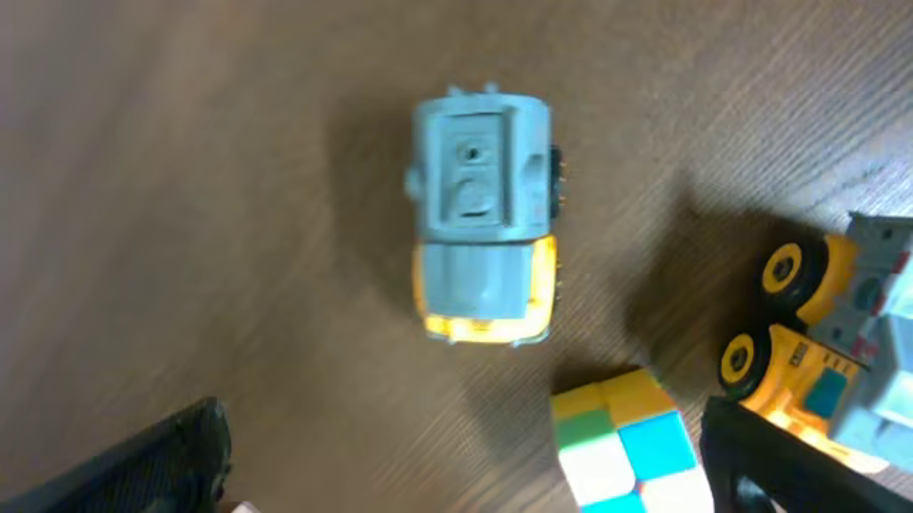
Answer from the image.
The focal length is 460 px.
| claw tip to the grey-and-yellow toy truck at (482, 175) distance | 8.6 cm |
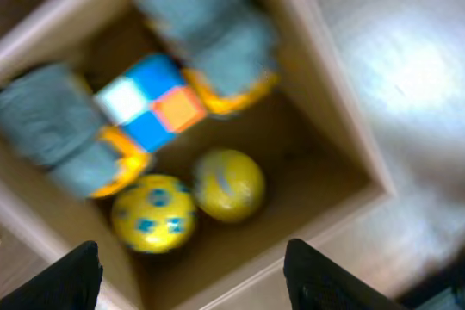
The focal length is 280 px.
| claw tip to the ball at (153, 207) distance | 11.7 cm |
